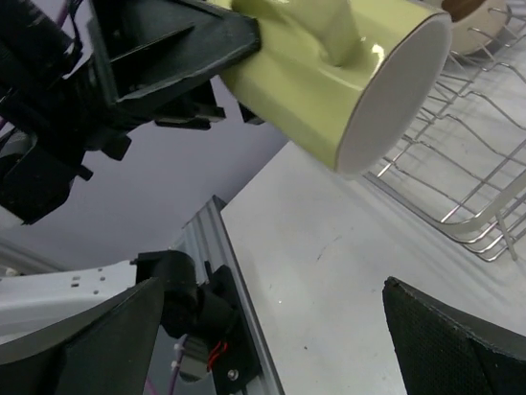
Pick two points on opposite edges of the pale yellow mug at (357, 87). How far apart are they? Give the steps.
Physical size ≈ 9.9 cm
Edge pixels: (227, 87), (431, 87)
Size in the image = 431 − 227 = 204 px
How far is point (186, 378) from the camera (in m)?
0.498
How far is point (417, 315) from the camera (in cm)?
11.5
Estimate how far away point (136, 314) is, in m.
0.123
